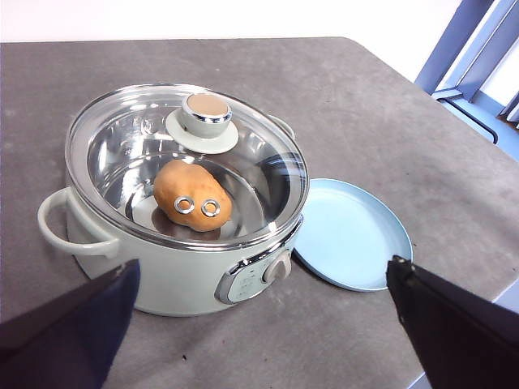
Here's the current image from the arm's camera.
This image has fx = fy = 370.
- To reach the potato, what x, y, z offset in mm should be added to the fingertip position? Axes are the camera's: x right, y down, z forward.
= [-76, -26, 252]
- Tell me where the steamer is, measured from the fingertips: x, y, z in mm, camera axes x right, y down, z forward.
= [-73, 42, 183]
